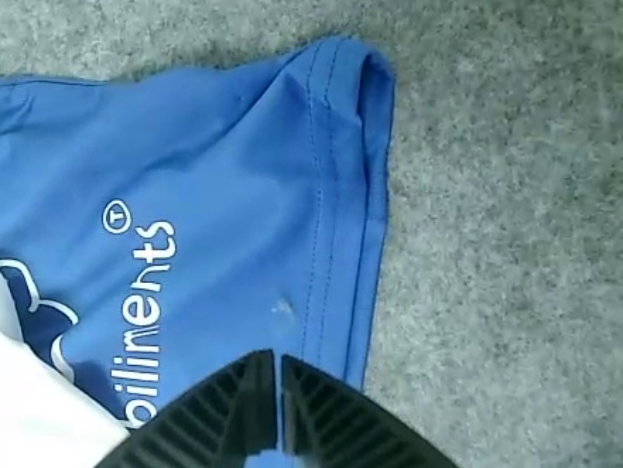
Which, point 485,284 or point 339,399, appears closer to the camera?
point 339,399

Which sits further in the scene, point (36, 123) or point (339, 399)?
point (36, 123)

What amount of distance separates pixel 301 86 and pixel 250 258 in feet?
0.20

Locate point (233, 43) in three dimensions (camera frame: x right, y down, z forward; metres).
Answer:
(-0.027, -0.067, 0.229)

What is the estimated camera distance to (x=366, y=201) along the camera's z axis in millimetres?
226

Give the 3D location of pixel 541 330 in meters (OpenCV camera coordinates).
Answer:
(0.085, 0.035, 0.234)

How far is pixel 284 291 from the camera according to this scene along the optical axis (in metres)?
0.24

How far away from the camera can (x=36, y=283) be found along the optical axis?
0.812 feet

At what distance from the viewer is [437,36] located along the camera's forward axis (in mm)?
222

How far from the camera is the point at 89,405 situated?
24.5cm

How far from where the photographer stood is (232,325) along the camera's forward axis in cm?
24.3

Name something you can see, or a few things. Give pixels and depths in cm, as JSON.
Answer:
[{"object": "blue shirt", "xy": [216, 202], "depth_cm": 22.4}]

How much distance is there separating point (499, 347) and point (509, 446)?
4.0cm

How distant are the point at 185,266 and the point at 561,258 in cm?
13.6

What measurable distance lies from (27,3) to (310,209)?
0.13 meters

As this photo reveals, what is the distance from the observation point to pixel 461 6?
22.0cm

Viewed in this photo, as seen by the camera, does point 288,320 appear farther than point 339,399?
Yes

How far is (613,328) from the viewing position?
0.23 meters
